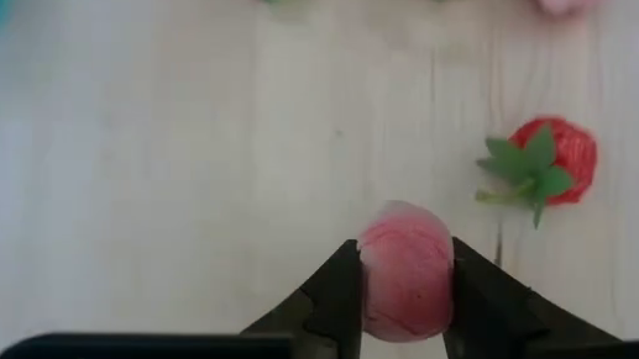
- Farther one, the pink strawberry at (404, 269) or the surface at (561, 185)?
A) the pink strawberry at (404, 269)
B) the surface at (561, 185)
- B
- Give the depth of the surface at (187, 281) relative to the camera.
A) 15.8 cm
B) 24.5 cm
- A
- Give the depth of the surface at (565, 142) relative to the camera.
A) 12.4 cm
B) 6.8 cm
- A
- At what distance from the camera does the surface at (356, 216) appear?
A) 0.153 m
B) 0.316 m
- A
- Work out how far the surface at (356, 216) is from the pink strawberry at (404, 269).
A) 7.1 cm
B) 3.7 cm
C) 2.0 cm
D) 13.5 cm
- A
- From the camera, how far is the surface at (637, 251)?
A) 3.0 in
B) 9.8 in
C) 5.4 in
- C
